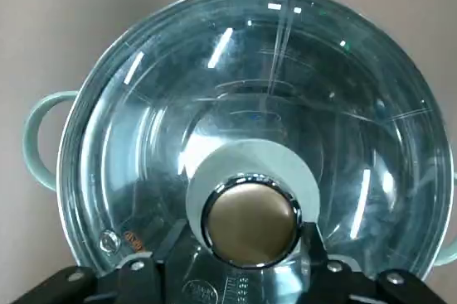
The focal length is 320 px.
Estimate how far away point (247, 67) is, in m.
0.201
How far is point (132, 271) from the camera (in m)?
0.103
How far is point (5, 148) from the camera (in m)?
0.324
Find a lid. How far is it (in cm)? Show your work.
Pixel: (256, 65)
Edges: (59, 159), (449, 149)
Size in the image = sqrt((449 - 59)**2 + (159 - 149)**2) = 390 px
Physical size ~ 23.3 cm
Distance = focal length * physical size / size in the image = 320 * 23.3 / 390 = 19.1 cm
